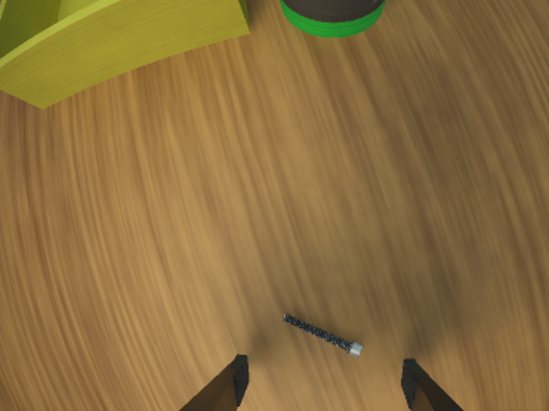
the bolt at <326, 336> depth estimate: 15 cm
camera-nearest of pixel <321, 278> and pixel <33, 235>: pixel <321, 278>
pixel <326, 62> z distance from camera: 16 cm
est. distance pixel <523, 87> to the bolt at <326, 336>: 17 cm
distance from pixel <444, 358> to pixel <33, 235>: 25 cm
